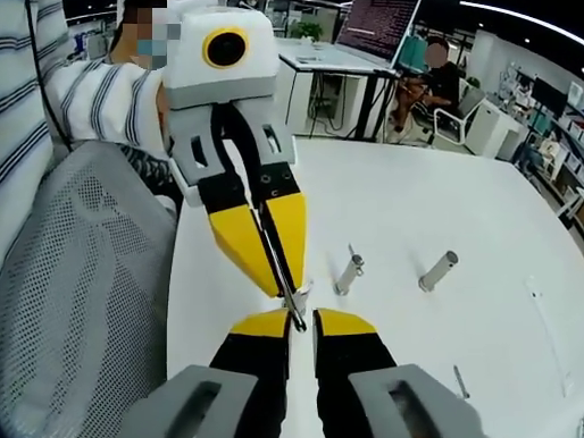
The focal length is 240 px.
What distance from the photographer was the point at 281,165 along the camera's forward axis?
134mm

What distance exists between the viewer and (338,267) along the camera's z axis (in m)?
0.292

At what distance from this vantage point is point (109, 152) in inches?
7.98

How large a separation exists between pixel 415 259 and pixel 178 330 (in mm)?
313

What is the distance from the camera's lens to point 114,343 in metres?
0.167

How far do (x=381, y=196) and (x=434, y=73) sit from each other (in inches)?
77.74

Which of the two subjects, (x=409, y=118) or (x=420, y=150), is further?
(x=409, y=118)

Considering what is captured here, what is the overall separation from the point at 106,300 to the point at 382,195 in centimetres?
42.9

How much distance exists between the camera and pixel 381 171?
457mm

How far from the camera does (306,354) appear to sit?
213 mm

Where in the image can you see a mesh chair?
(83, 302)

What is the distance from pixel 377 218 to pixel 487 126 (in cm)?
321.6

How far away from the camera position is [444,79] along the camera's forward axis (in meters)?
1.503

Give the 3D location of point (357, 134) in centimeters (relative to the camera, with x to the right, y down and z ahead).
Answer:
(23.7, -30.3, 81.1)

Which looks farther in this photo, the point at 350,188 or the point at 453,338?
the point at 350,188

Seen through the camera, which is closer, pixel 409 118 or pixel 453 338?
pixel 453 338

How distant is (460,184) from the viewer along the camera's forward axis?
1.566ft

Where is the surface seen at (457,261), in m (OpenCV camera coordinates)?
(0.192, 0.053, 0.231)

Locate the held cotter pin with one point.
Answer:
(299, 319)
